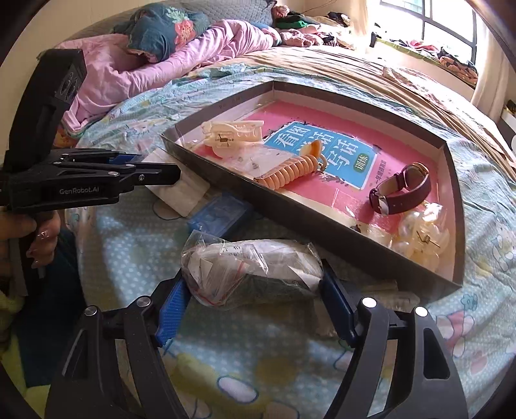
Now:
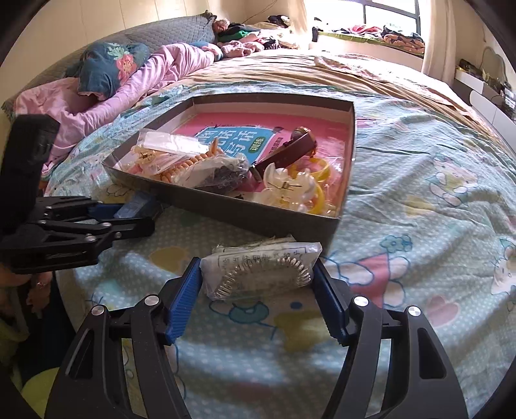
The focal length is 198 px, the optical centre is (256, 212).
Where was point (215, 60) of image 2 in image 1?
[274, 45]
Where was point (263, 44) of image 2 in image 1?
[323, 39]
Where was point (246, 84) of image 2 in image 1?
[320, 79]
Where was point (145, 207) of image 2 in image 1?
[241, 221]
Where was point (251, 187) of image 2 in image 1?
[365, 216]
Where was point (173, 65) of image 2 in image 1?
[232, 41]
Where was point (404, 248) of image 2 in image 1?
[472, 307]
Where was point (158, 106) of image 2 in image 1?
[218, 80]
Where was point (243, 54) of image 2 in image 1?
[303, 45]
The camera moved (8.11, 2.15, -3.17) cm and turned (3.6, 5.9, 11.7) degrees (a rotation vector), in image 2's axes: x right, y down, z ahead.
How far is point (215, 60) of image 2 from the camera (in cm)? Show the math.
Match in image 1: (274, 45)
Lens distortion: too large to triangulate
Depth ≈ 111.5 cm
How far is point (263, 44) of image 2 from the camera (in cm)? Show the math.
Match in image 1: (323, 39)
Lens distortion: too large to triangulate
Depth ≈ 144.7 cm
